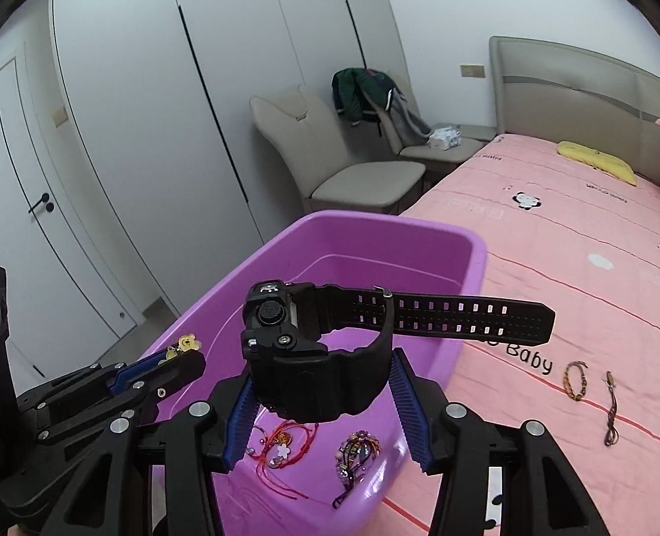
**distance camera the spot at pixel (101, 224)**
Approximately 113.1 centimetres

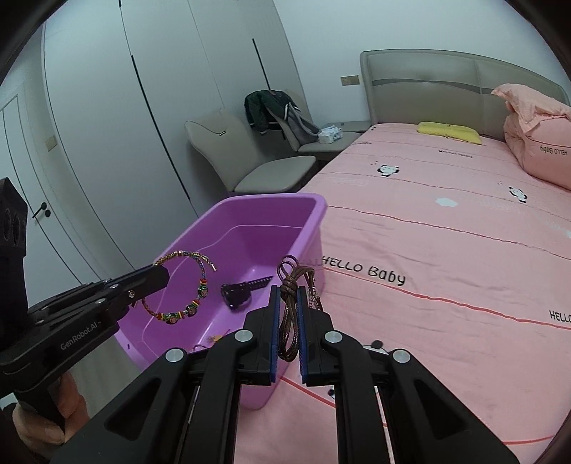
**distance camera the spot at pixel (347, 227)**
Approximately 57.2 centimetres

